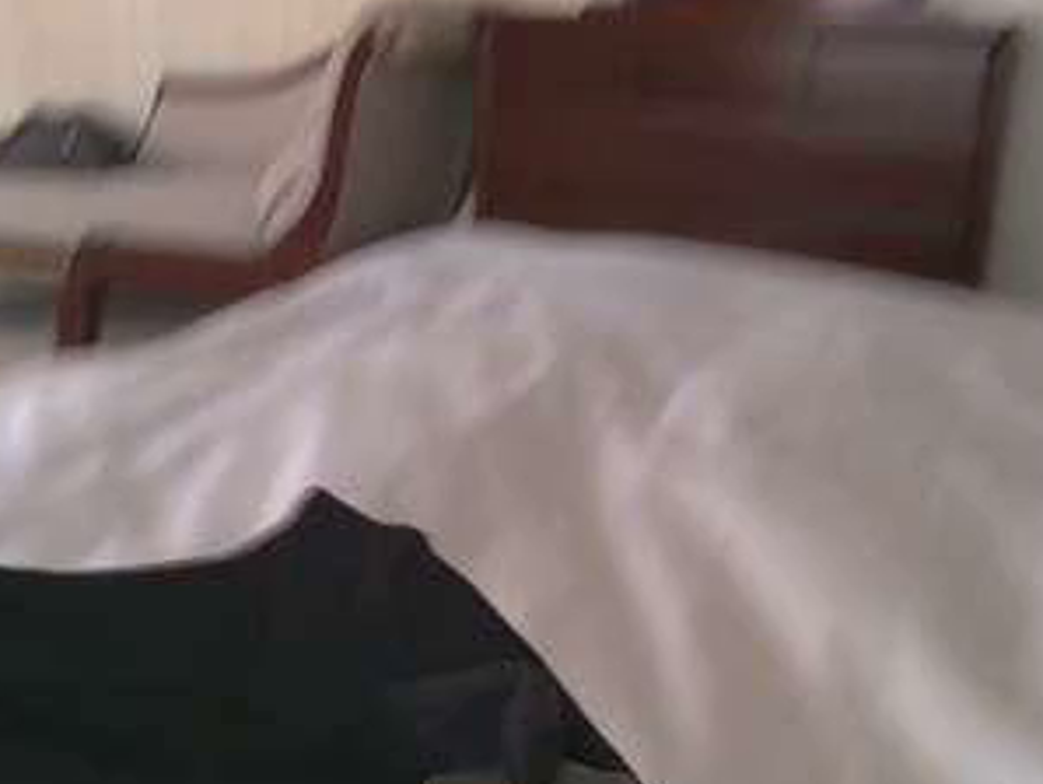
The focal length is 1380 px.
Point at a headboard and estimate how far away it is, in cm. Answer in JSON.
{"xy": [778, 120], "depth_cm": 288.0}
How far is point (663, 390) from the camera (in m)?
1.05
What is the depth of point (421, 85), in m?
3.11
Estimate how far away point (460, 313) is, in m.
1.29
